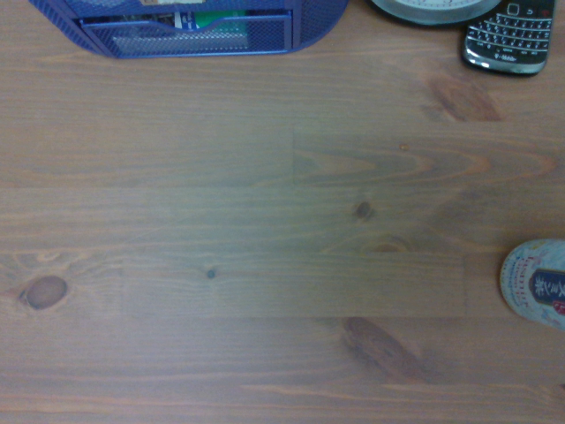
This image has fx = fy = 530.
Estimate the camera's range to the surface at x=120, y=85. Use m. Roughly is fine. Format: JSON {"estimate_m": 0.38}
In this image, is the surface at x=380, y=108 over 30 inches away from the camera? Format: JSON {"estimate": false}
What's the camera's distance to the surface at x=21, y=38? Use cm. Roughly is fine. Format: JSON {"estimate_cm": 38}
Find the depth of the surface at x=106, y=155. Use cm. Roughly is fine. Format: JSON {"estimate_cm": 37}
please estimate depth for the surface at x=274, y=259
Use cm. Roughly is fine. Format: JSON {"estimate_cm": 37}
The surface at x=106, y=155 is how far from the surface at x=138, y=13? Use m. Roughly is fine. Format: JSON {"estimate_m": 0.11}
